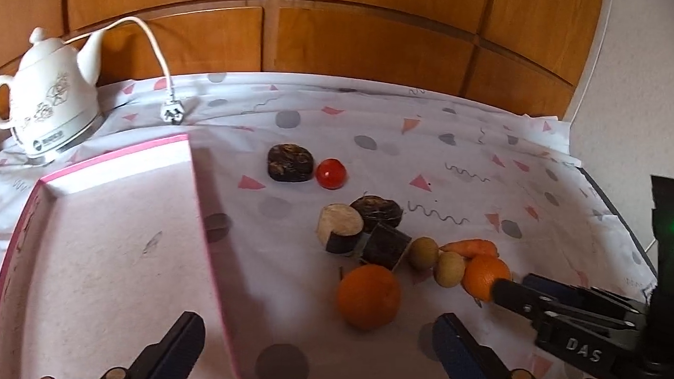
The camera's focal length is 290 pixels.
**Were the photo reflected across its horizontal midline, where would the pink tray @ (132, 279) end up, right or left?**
Left

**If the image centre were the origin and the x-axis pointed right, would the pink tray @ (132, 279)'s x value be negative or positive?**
Negative

